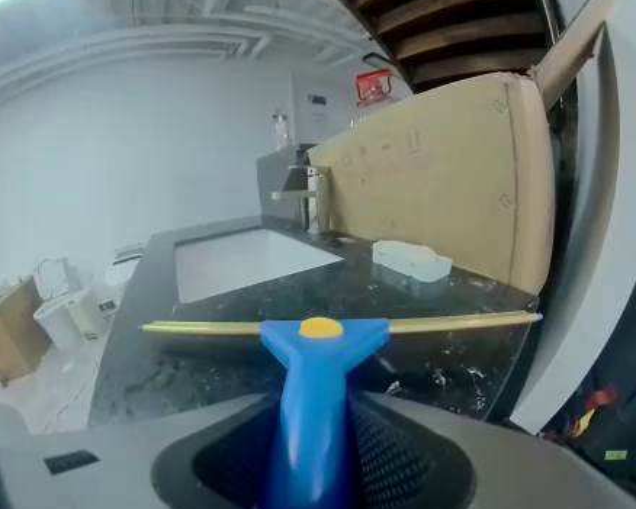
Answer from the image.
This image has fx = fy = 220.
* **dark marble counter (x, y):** <211, 348>
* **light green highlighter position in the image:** Not in view
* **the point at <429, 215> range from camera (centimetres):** 36.0
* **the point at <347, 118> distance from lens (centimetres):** 308.6
